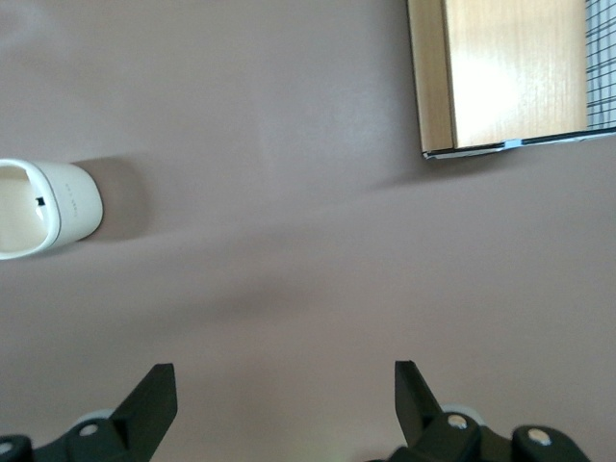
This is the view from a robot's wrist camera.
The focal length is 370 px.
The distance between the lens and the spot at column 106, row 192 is 61.0 cm.
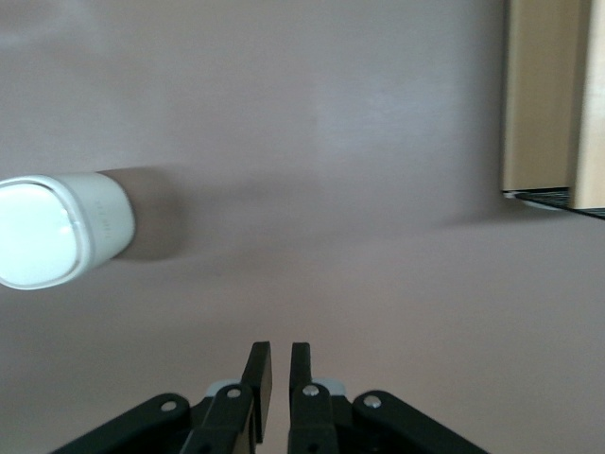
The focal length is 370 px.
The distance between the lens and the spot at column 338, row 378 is 58.9 cm.
